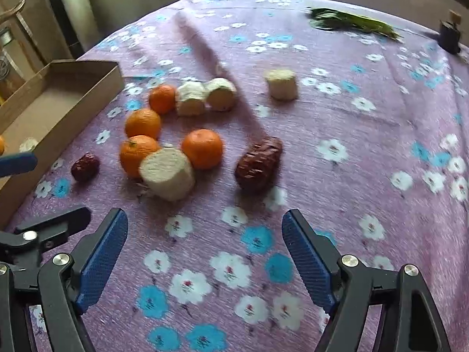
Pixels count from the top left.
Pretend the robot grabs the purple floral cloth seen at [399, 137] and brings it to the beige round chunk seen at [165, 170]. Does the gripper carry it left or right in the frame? left
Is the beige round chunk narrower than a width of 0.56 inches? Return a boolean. false
